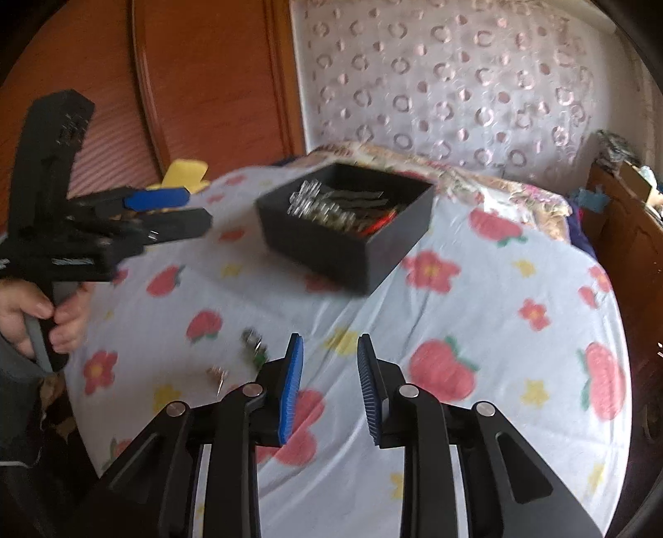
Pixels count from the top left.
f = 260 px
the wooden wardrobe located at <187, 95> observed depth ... 639 mm
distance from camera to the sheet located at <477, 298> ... 189 mm
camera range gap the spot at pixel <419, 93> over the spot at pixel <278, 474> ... 1320 mm
